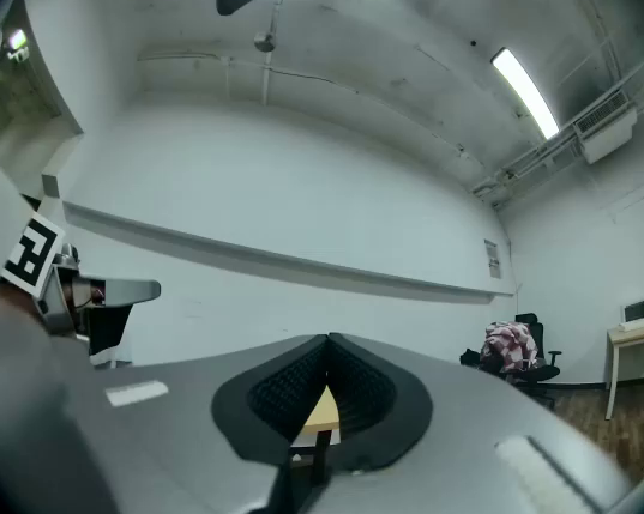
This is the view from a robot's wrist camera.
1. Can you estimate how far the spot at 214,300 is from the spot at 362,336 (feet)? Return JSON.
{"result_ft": 3.7}
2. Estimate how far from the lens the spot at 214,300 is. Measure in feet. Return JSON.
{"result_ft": 3.7}
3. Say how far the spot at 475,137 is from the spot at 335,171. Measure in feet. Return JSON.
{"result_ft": 6.5}
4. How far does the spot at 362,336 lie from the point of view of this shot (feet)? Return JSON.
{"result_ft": 4.4}
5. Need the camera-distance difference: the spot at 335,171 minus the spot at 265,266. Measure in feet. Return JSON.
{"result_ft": 0.8}
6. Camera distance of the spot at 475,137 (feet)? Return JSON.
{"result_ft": 5.3}
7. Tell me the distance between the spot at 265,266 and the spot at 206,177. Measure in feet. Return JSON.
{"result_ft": 2.7}
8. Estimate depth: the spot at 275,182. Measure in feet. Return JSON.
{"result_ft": 4.4}
